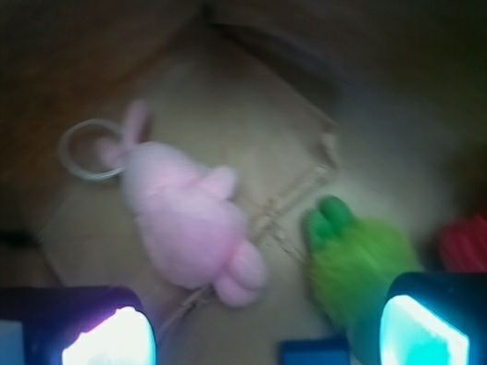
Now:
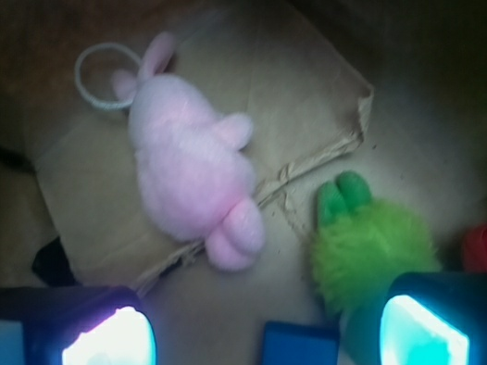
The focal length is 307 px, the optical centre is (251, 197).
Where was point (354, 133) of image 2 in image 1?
[325, 162]
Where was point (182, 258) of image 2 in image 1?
[195, 302]
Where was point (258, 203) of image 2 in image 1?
[254, 241]
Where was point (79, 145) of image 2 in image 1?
[76, 215]
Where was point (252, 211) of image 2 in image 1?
[252, 253]
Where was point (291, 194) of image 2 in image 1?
[280, 223]
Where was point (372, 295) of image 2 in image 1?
[370, 307]
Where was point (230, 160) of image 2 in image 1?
[223, 213]
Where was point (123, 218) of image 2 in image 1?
[133, 276]
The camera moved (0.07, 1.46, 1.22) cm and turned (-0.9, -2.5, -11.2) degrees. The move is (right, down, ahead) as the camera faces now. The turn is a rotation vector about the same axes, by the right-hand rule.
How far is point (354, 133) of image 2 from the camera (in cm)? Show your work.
Same point in image 1: (325, 162)
Lens distortion: small
Without the rotation = (325, 162) rotated by (0.9, 2.5, 11.2) degrees = (345, 173)
Shift in y = 173 - 133 = 40 px
Pixels from centre = 173 - 197 = -24 px
Depth = (focal length · move down - pixels from centre · move ahead) / shift = (307 · 1.46 - (-24) · 1.22) / 40 = (448.22 - (-29.28)) / 40 = 477.5 / 40 = 11.9 cm
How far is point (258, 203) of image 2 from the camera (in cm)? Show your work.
Same point in image 1: (254, 241)
Lens distortion: small
Without the rotation = (254, 241) rotated by (0.9, 2.5, 11.2) degrees = (259, 237)
Shift in y = 237 - 203 = 34 px
Pixels from centre = 237 - 197 = 40 px
Depth = (focal length · move down - pixels from centre · move ahead) / shift = (307 · 1.46 - 40 · 1.22) / 34 = (448.22 - 48.8) / 34 = 399.42 / 34 = 11.7 cm
